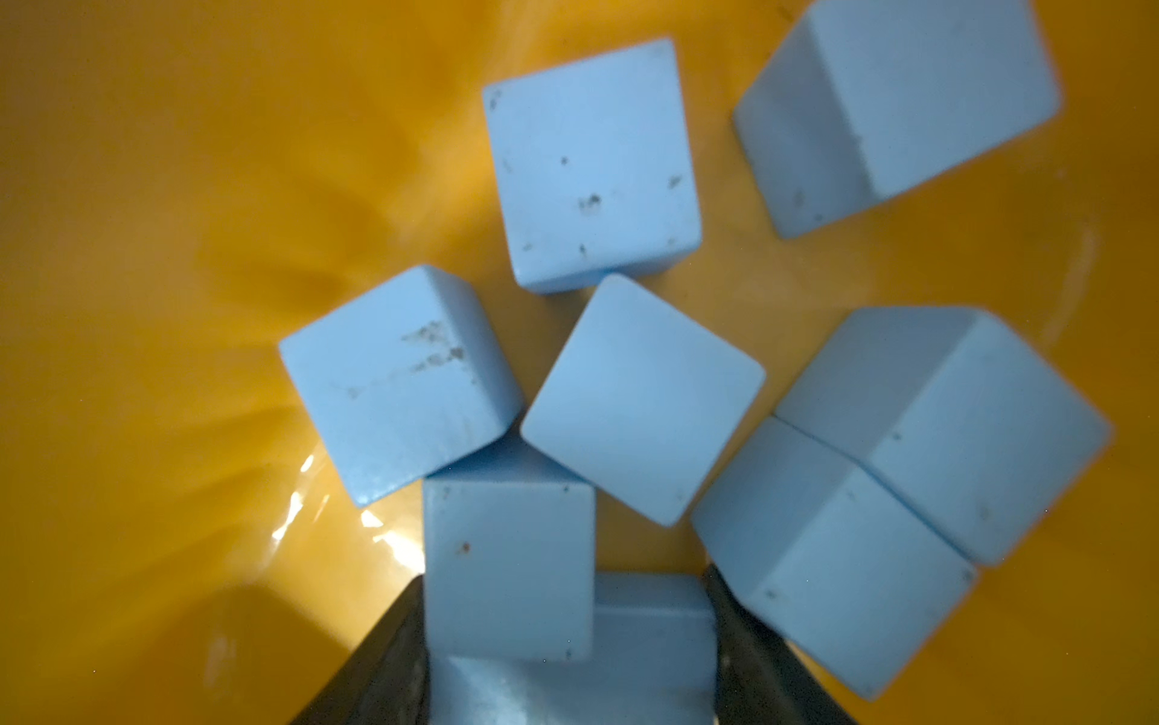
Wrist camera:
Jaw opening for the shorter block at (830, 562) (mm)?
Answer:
28 mm
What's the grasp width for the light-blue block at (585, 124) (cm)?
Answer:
3.0 cm
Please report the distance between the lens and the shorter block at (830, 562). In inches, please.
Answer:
2.6 in
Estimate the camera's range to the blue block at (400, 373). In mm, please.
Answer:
67 mm
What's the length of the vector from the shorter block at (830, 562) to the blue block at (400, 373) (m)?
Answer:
0.077 m
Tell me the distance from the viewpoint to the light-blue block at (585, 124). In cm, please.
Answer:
6.2 cm
